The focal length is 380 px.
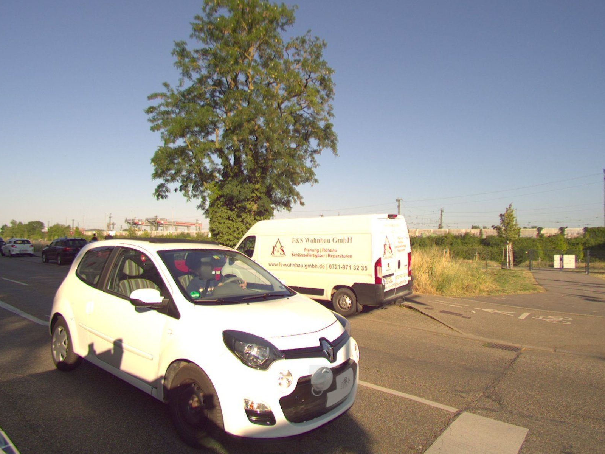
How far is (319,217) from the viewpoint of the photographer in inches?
393

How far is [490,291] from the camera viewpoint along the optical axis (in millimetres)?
14368

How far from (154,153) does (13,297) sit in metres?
12.2

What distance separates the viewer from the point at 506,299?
12520 mm

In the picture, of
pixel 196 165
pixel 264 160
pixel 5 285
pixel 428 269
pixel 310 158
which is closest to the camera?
pixel 5 285

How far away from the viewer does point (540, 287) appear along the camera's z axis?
17.0 metres

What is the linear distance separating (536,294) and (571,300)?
158 cm

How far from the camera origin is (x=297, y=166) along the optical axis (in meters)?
20.0

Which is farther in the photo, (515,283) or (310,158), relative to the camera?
(310,158)

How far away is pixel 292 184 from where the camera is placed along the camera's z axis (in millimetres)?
21556

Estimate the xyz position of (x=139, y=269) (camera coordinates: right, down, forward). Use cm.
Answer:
(-177, 45, 398)

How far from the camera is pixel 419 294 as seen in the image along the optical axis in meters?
12.5

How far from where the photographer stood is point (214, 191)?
70.5ft

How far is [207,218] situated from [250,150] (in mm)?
7166

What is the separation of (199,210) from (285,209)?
5.80 metres

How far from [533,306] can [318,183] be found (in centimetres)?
1325

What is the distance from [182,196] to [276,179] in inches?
227

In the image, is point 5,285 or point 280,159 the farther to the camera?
point 280,159

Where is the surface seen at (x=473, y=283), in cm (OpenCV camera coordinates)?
(617, 199, 1417)

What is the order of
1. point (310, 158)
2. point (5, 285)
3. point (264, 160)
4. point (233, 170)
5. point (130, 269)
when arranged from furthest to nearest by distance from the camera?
point (310, 158), point (233, 170), point (264, 160), point (5, 285), point (130, 269)

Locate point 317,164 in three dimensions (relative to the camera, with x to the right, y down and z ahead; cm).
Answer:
(94, -406, 2521)

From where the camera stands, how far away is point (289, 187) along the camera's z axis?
2087 cm

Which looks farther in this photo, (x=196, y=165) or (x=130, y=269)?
(x=196, y=165)
